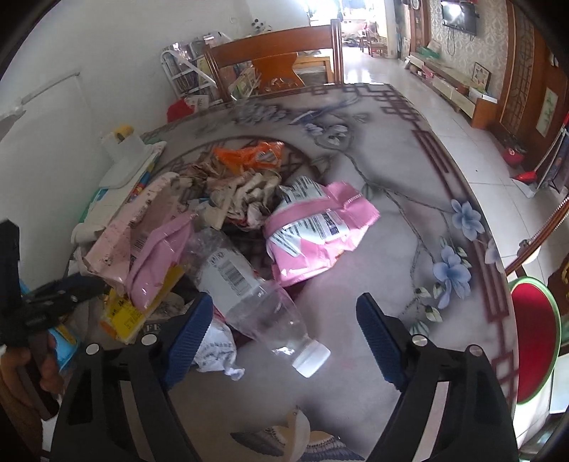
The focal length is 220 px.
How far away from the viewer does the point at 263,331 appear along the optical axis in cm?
17.0

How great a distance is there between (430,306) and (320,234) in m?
0.140

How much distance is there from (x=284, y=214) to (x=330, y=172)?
15.5cm

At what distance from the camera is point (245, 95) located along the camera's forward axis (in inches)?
42.69

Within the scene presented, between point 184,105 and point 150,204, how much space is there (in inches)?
35.99

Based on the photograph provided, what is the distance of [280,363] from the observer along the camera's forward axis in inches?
7.39

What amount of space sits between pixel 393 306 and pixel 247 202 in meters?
0.183

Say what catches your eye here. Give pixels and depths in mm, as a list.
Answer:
- grey patterned bench [391, 227]: 239 mm
- empty bottle [249, 295]: 182 mm
- pink snack bag [313, 227]: 183 mm

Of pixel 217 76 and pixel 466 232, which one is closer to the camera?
pixel 466 232

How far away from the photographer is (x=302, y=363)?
15.8 cm

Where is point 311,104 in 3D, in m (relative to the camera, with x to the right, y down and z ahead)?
(0.062, -0.316, 0.440)

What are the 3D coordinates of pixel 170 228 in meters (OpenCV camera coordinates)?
(-0.115, -0.011, 0.200)

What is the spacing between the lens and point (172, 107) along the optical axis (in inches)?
31.45

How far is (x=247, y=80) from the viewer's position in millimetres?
1127

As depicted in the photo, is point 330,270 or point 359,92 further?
point 359,92

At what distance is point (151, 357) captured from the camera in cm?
6.1

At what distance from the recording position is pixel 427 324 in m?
0.173

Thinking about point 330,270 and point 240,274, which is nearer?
point 240,274
